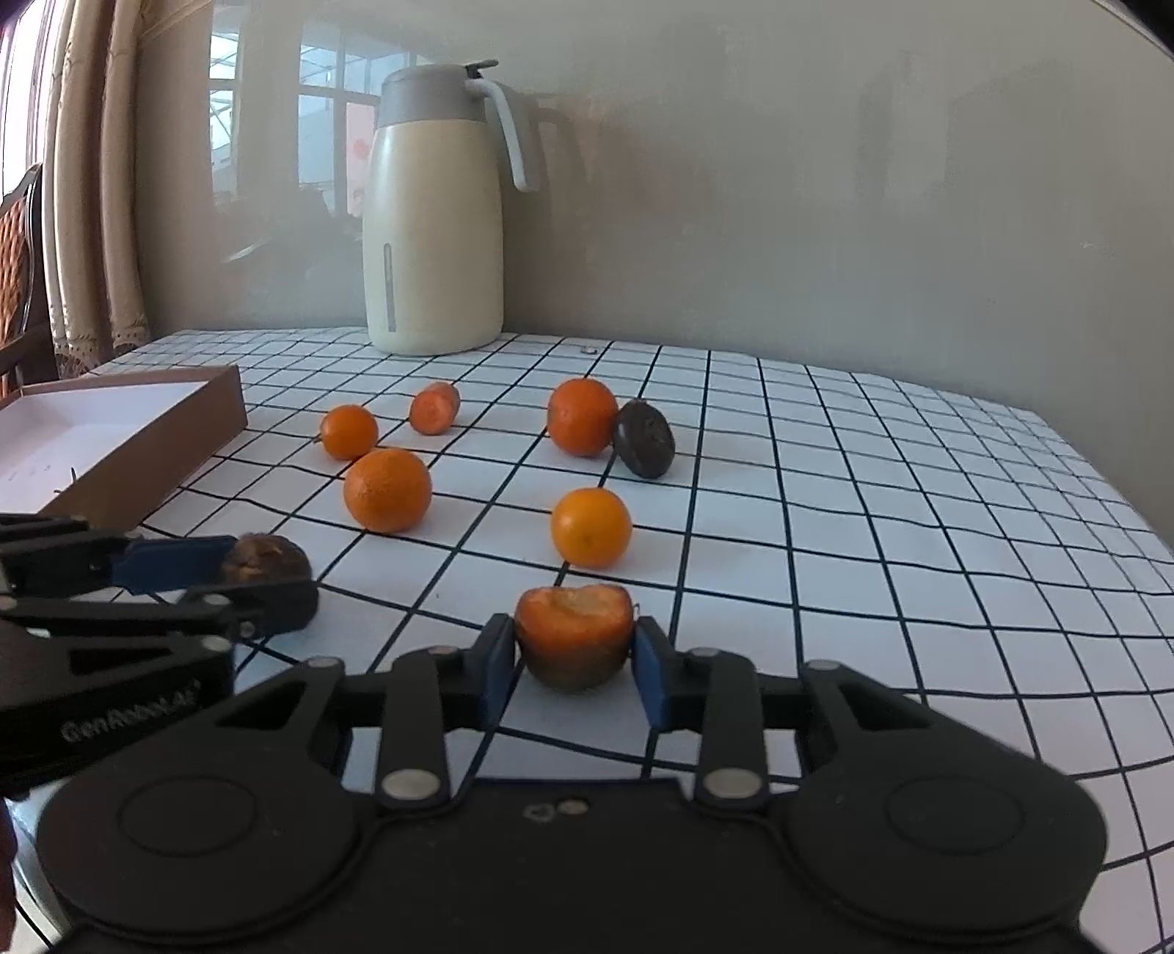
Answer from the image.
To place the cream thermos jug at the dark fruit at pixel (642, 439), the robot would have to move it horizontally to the right in the image.
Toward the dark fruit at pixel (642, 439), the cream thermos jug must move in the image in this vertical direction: down.
